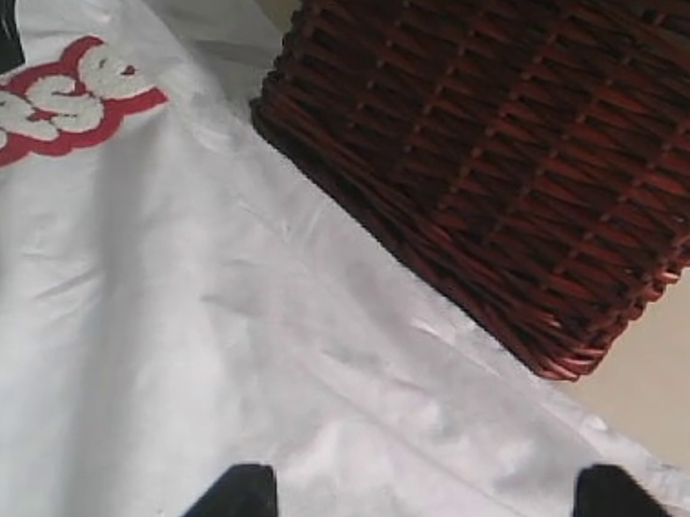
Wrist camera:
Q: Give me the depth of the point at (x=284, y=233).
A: ~19.8 in
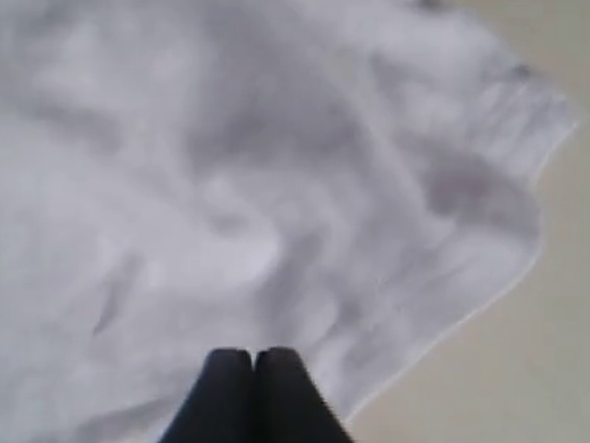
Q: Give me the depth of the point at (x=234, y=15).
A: ~8.8 in
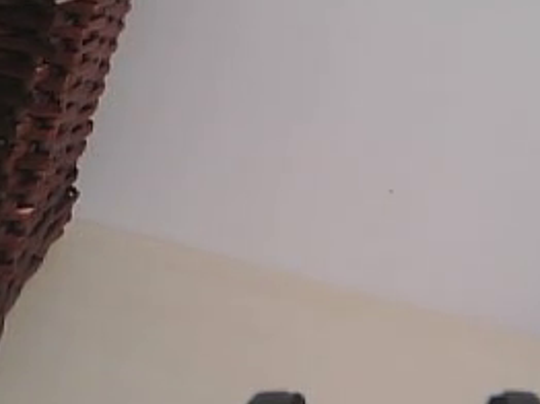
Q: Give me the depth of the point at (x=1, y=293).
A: ~19.7 in
